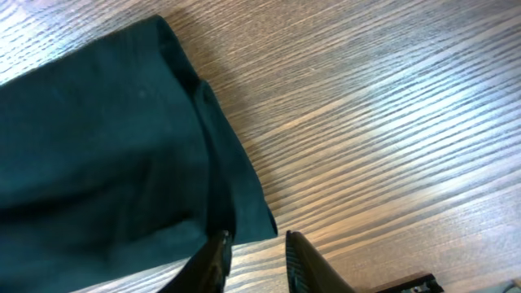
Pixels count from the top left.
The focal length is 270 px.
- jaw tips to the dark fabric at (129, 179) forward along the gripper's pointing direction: 8.9 centimeters
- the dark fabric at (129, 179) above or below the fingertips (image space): above
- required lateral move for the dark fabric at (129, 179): left
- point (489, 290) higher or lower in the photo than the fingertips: lower
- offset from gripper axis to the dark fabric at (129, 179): left by 9.3 centimeters, then down by 2.9 centimeters
